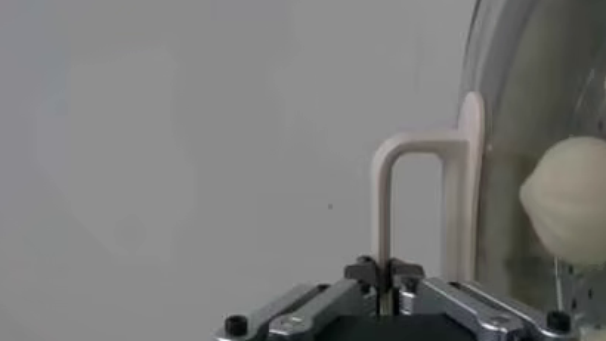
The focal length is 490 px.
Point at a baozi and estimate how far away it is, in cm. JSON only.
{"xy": [577, 197], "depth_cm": 27.1}
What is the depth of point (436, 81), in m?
0.517
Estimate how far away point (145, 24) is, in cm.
50.8
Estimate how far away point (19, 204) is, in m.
0.543
